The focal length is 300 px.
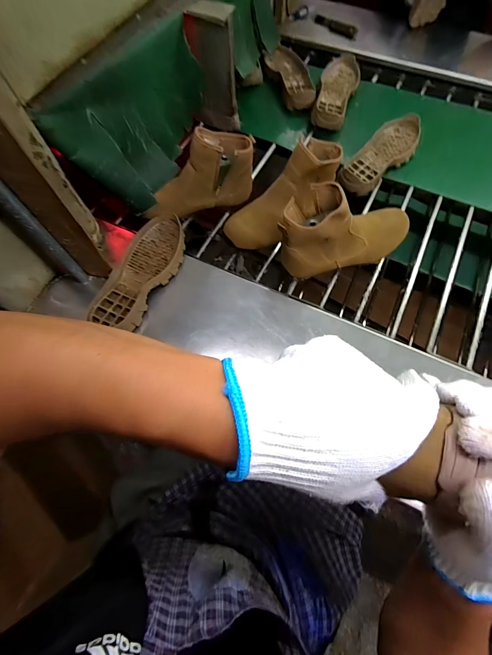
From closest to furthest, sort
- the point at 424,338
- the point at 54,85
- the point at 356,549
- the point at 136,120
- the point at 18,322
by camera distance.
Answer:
the point at 18,322 → the point at 54,85 → the point at 356,549 → the point at 136,120 → the point at 424,338

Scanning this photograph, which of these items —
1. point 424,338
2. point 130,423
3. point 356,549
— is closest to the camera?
point 130,423

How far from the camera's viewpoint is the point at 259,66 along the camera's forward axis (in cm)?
80.4

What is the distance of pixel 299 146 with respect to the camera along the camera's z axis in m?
0.534

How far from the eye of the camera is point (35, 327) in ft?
0.624

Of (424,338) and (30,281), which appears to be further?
(424,338)

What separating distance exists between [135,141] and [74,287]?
0.306 meters

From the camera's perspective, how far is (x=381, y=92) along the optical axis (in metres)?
0.805

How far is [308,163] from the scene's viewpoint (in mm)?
526

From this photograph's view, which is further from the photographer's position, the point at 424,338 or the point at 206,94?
the point at 424,338

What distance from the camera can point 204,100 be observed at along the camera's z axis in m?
0.709

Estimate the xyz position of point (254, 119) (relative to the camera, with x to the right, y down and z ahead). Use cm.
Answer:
(2.3, -58.5, 83.6)

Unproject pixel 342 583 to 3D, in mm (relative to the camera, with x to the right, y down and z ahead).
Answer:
(158, 421, 489)

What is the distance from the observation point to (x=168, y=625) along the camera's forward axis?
234mm

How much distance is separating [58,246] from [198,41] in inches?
20.05

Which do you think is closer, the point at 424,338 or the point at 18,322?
the point at 18,322

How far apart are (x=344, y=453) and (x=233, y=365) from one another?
8.2cm

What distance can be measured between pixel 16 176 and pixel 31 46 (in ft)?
0.605

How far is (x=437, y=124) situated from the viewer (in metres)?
0.809

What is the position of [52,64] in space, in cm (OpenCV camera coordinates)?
(-27.9, -37.8, 42.8)

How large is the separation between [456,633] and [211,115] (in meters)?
0.973

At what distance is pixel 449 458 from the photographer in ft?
0.656

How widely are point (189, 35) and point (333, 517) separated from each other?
961mm
